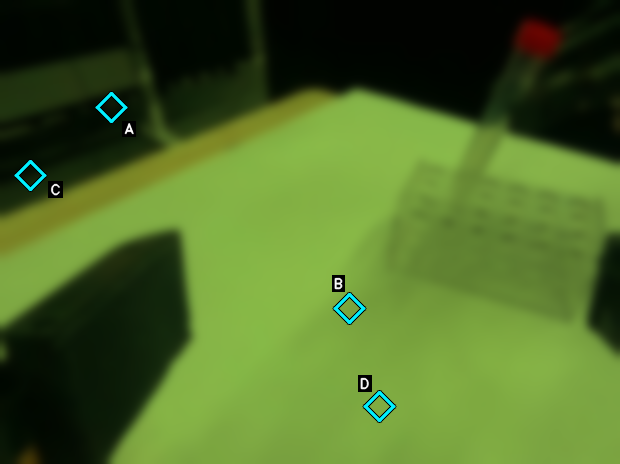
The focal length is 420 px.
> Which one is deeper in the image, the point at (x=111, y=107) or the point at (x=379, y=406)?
The point at (x=111, y=107).
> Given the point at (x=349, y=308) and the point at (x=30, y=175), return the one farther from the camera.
The point at (x=30, y=175).
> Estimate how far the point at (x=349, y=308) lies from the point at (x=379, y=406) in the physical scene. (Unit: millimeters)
86 mm.
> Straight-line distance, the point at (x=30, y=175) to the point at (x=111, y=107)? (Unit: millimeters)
642 mm.
